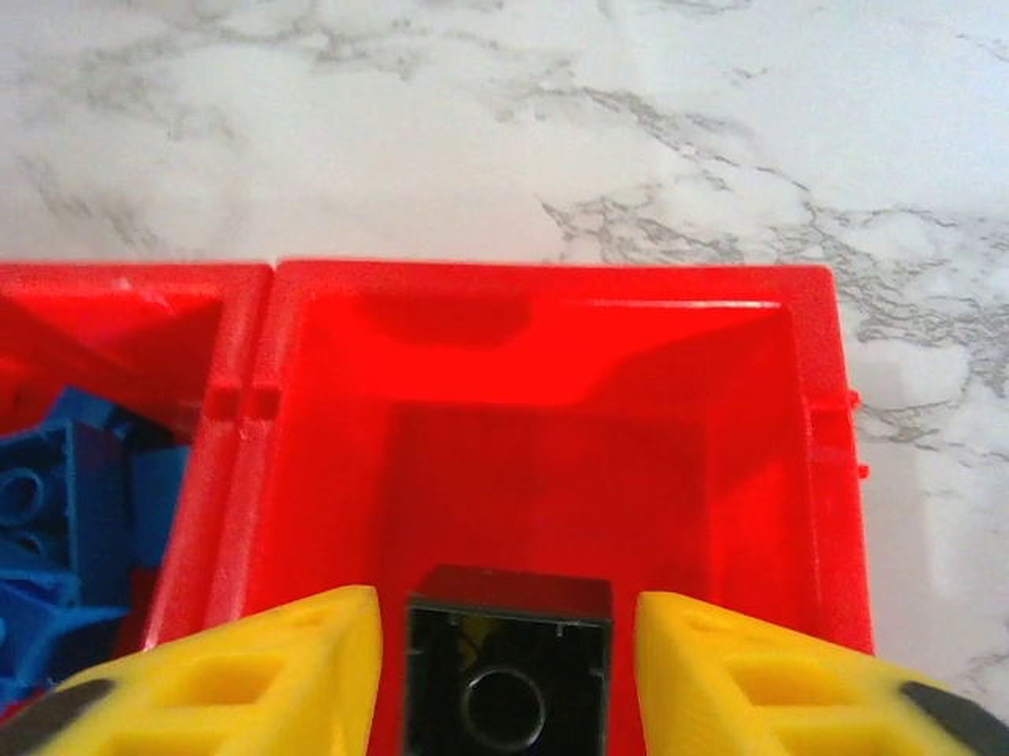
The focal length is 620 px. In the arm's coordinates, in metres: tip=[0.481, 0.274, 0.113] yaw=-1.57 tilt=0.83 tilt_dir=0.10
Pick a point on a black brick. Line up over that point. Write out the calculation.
Black brick: pixel (508, 662)
Spot straight below the gripper: (508, 622)
Offset right in the image ≈ 0.000 m
Offset up in the image ≈ -0.005 m
Image right, in the arm's axes = (cos(yaw), sin(yaw)) = (cos(-1.57), sin(-1.57)) = (0.001, -1.000)
Image up, in the arm's axes = (-sin(yaw), cos(yaw)) = (1.000, 0.001)
Move = offset right × image right + offset up × image up = 0.000 × (0.001, -1.000) + (-0.005) × (1.000, 0.001) = (-0.005, 0.000) m
Goal = tip + move = (0.481, 0.274) + (-0.005, 0.000) = (0.476, 0.274) m
Length of the move = √((-0.005)² + 0.000²) = 0.005 m
Lined up before moving (within 0.02 m)? 0.005 < 0.02, so yes
